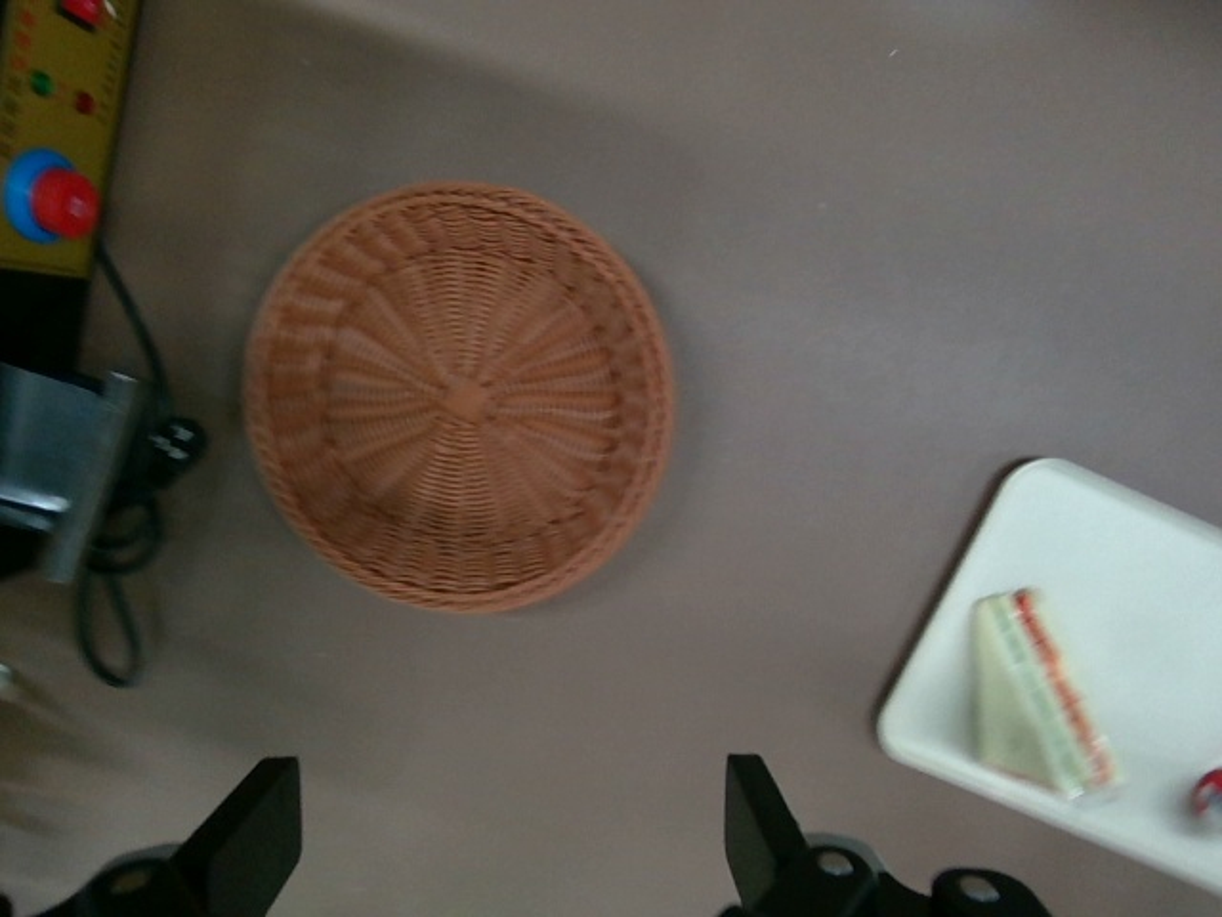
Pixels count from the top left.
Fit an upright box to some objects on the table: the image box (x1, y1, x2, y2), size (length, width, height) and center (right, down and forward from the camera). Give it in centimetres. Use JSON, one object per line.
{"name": "brown wicker basket", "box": [244, 183, 674, 611], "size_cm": [28.4, 28.2, 5.1], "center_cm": [-10.2, -4.0, 52.9]}

